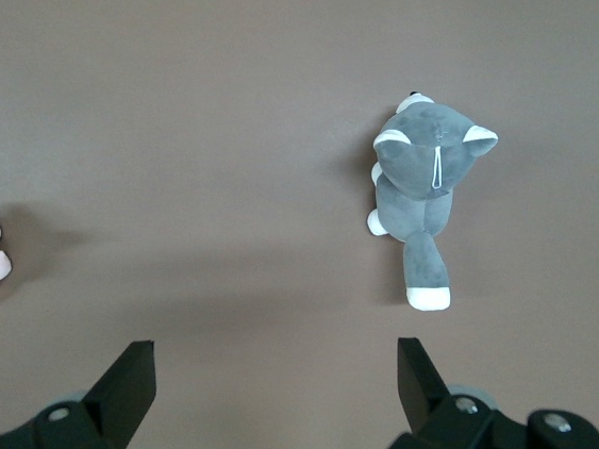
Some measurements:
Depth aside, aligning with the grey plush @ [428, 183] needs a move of 15.7 cm right and 3.7 cm up.
